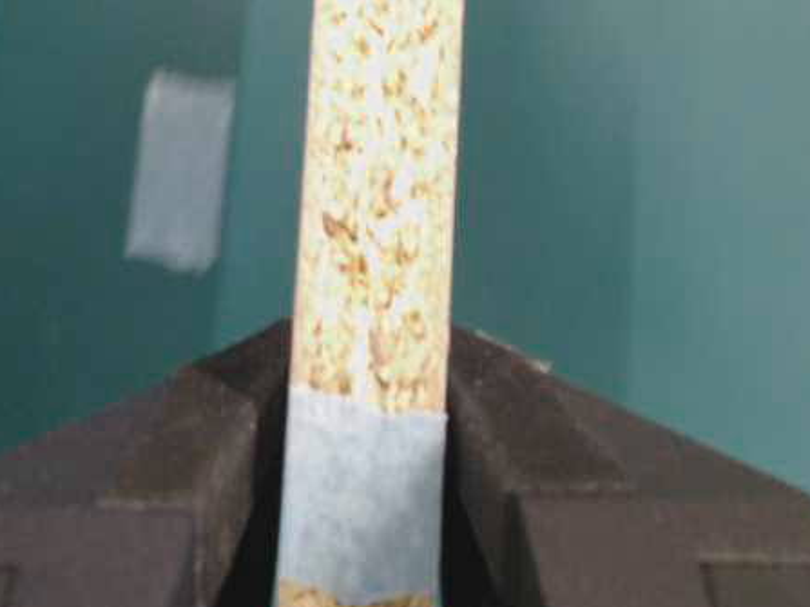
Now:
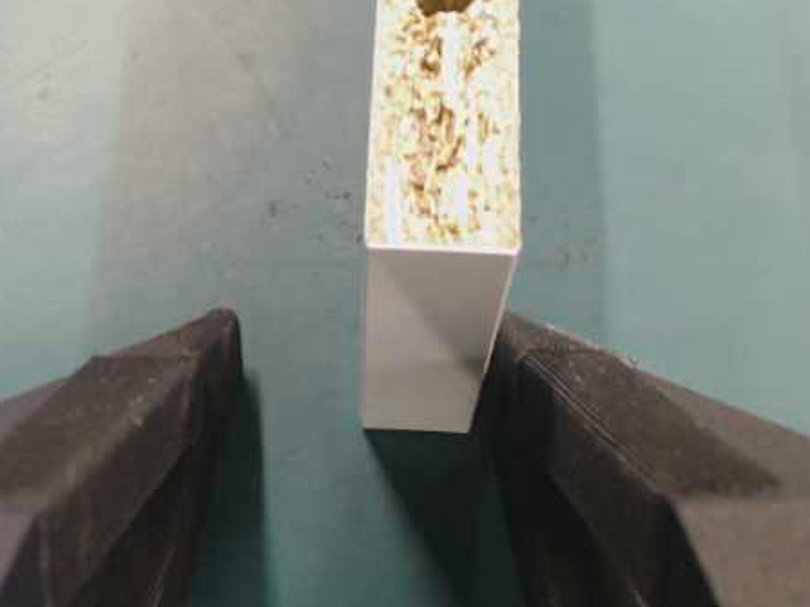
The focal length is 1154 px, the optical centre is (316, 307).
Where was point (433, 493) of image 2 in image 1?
out of view
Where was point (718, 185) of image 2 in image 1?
out of view
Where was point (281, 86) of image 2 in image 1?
out of view
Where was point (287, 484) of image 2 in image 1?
out of view
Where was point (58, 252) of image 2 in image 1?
out of view
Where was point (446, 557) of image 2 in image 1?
out of view
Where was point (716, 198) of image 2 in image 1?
out of view
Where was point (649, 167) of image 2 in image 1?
out of view
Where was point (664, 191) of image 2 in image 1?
out of view
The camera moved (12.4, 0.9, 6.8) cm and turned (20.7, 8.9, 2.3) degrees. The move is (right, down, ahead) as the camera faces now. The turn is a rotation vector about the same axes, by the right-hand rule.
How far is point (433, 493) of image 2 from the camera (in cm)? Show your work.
Match in image 1: out of view, so can't triangulate
Estimated depth ≈ 15.5 cm
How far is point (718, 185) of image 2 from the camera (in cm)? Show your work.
Match in image 1: out of view, so can't triangulate
Estimated depth ≈ 17.5 cm
